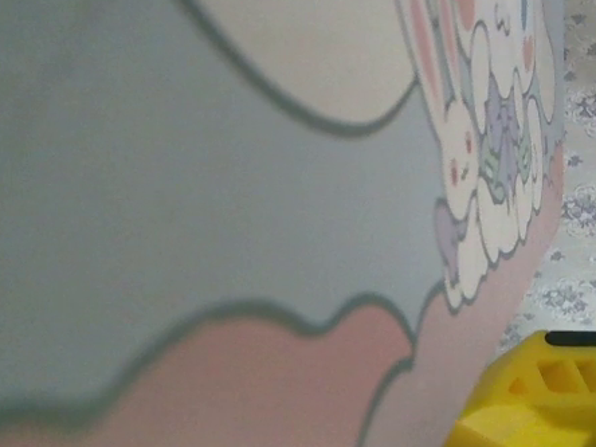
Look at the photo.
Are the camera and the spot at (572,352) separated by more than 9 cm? yes
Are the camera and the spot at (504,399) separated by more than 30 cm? no
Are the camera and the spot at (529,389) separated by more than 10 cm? yes
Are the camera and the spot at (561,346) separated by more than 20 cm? no
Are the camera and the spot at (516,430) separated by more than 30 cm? no
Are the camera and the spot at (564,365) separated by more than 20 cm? no
